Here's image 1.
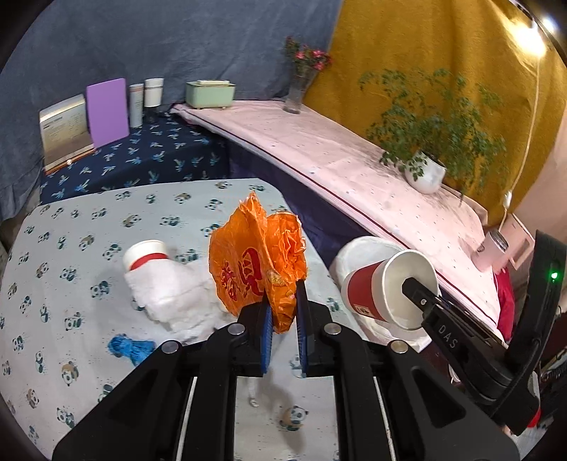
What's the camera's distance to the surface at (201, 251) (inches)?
Approximately 12.9in.
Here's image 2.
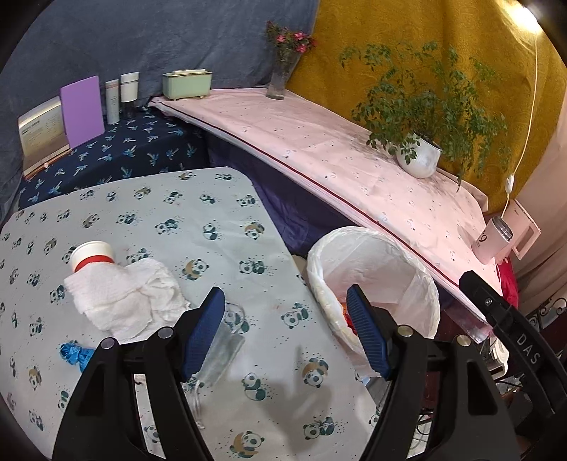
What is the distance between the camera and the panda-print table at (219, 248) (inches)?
That's 12.0in.
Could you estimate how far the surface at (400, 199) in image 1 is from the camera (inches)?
About 23.6in from the camera.
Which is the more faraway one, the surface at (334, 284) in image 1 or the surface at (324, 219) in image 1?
The more distant is the surface at (324, 219) in image 1.
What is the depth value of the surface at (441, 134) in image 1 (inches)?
Estimated at 22.7in.
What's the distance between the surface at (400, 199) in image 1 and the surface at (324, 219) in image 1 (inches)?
Looks like 10.2in.
